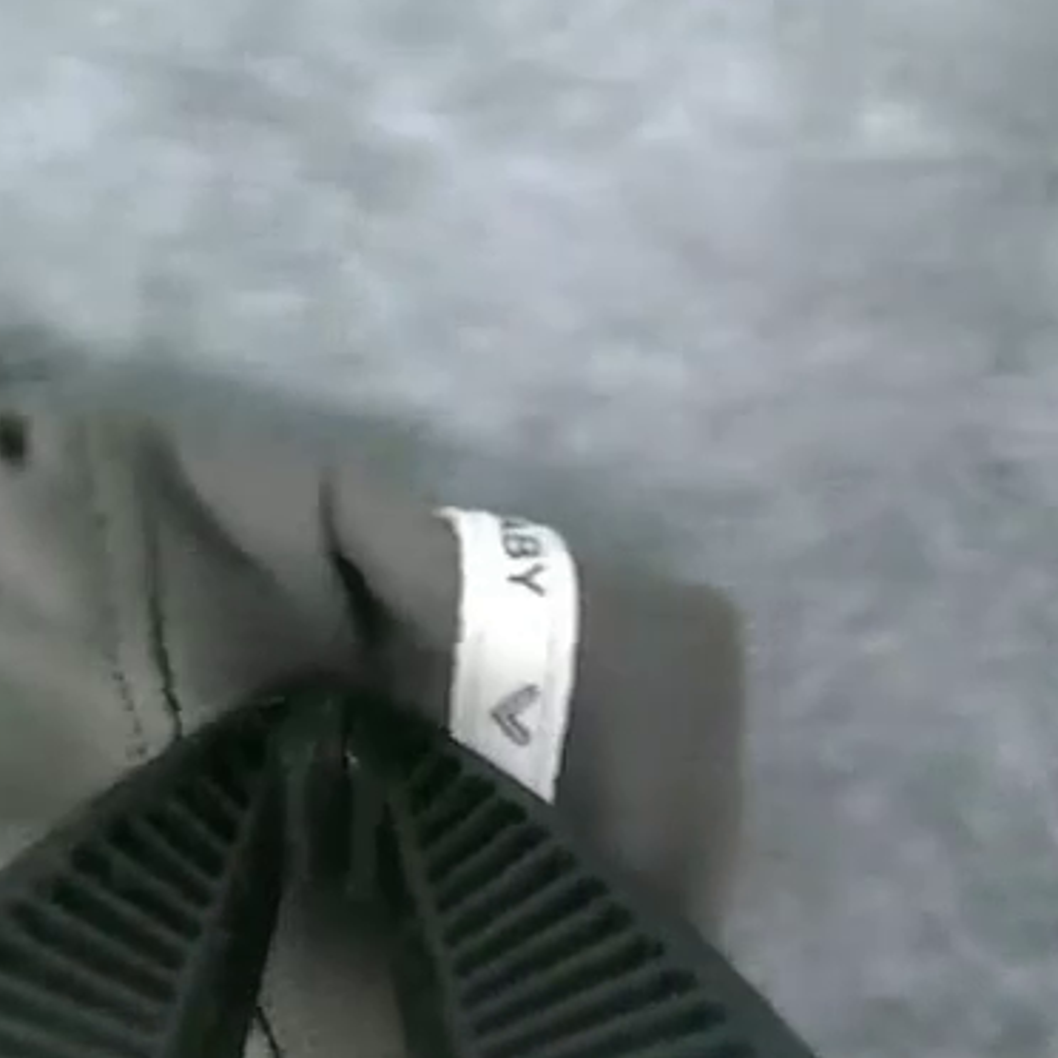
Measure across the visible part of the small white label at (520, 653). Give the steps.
True size ≈ 1.1 cm
Opposite edges: (454, 655), (576, 652)
Size in pixels = √((576 - 454)² + (655 - 652)²) = 122 px
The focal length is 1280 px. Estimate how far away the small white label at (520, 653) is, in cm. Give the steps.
Distance from the camera = focal length × true size / size in pixels = 1280 × 1.1 / 122 = 11.5 cm
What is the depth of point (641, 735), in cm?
11.9
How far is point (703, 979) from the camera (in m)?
0.09
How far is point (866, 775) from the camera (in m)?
0.13
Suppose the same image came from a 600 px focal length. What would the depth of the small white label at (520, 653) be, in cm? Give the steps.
Distance from the camera = focal length × true size / size in pixels = 600 × 1.1 / 122 = 5.4 cm
